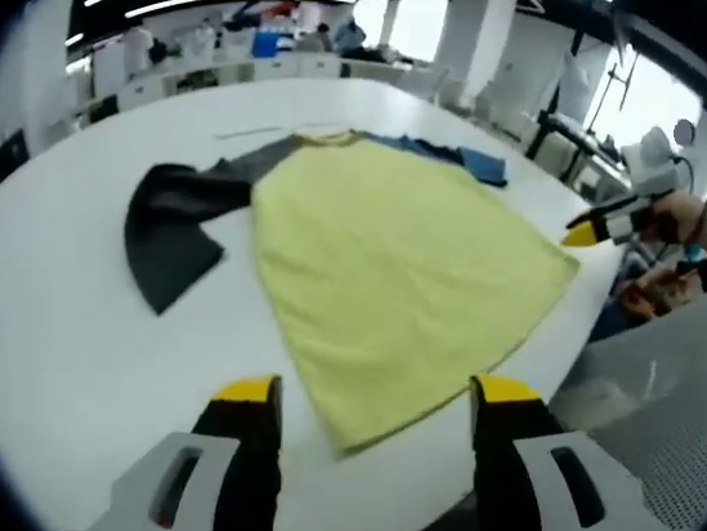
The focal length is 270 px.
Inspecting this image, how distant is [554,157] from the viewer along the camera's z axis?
4.663ft

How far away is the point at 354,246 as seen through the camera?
25.8 cm

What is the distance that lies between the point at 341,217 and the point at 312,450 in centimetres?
22.1

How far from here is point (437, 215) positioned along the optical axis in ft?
1.033

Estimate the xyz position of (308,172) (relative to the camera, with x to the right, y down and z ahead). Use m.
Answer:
(-0.060, -0.122, 0.343)

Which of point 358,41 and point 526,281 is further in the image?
point 358,41

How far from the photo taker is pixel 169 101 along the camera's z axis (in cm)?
63.8

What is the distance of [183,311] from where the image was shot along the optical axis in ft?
0.609

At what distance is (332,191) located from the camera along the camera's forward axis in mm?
317

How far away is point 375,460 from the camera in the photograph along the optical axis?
0.134 metres

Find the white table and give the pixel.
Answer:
[54,347]

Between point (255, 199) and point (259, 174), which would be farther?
point (259, 174)

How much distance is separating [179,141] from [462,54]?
4376 millimetres

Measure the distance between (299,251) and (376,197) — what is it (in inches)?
5.04

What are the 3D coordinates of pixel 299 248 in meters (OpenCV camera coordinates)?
(-0.050, -0.016, 0.248)

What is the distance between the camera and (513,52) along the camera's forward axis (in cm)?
299.8

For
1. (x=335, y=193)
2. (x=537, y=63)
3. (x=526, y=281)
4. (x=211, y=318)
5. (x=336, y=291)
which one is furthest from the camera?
(x=537, y=63)

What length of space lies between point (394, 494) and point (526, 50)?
5.361 meters
